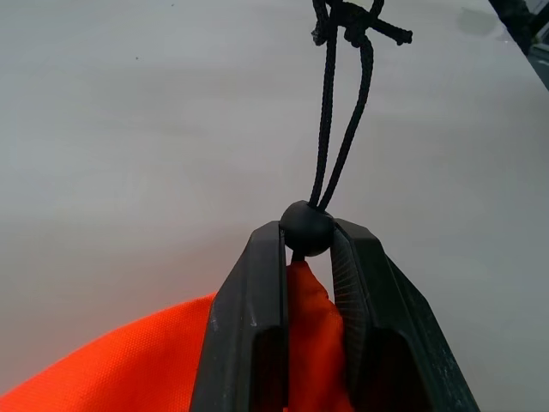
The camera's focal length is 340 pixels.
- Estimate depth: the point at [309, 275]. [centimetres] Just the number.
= 9.1
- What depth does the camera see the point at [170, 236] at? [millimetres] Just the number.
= 131
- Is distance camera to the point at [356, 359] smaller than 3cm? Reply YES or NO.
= NO
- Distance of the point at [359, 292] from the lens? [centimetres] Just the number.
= 6.7
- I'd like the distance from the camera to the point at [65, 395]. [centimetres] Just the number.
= 7.8
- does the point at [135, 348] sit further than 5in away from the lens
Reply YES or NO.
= NO
